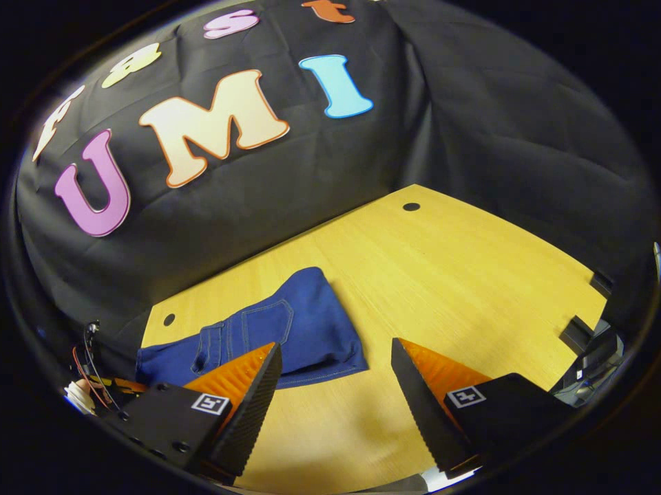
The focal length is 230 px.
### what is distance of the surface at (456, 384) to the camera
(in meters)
0.077 m

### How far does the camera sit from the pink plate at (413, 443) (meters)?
No pink plate visible

